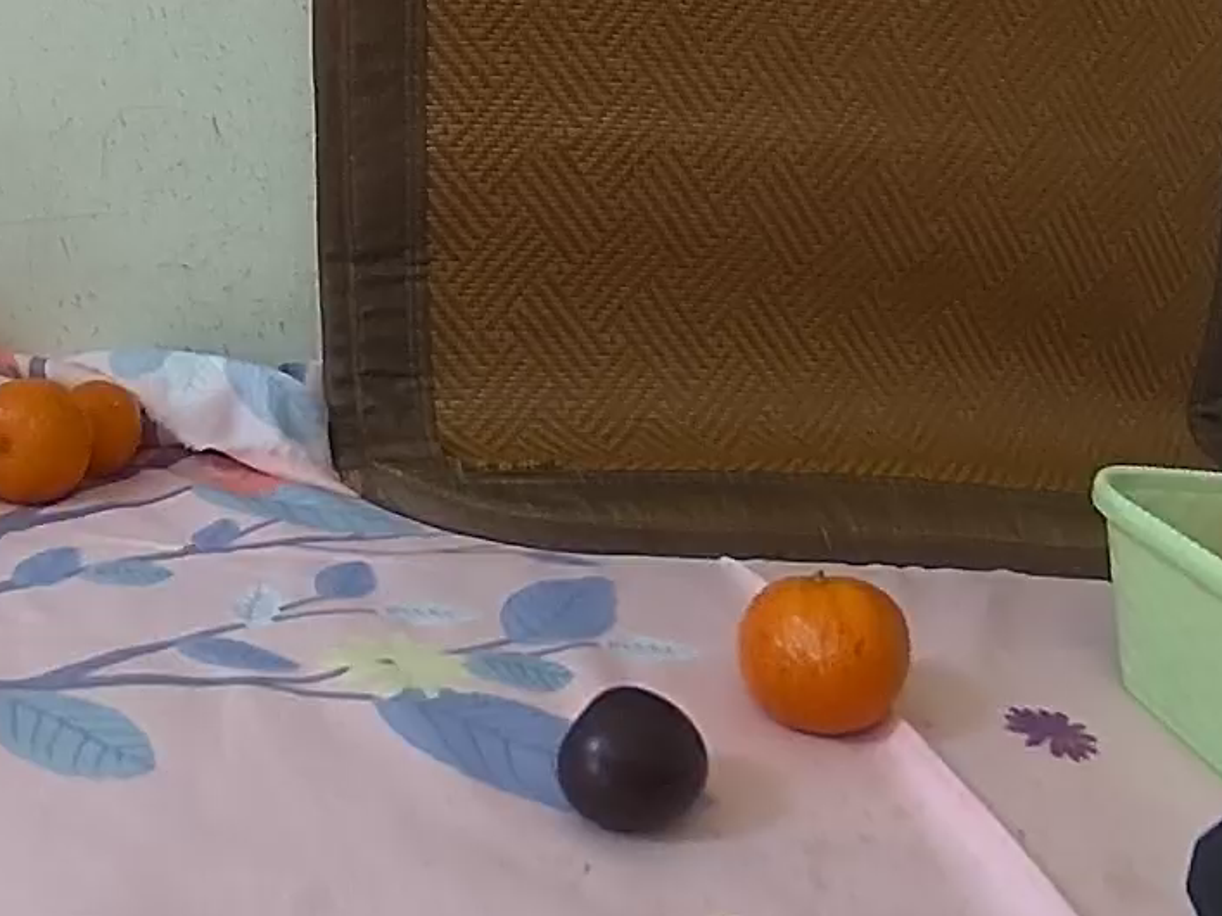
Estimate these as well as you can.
An instruction says 'move ___ from the glossy tangerine at column 823, row 650 to reach the round dark plum at column 633, row 759' in the camera's view. Which word would make it wrong, right or left?
Right.
In a mirror-image copy of this picture, where would the glossy tangerine at column 823, row 650 be relative to the round dark plum at column 633, row 759: left or right?
Left.
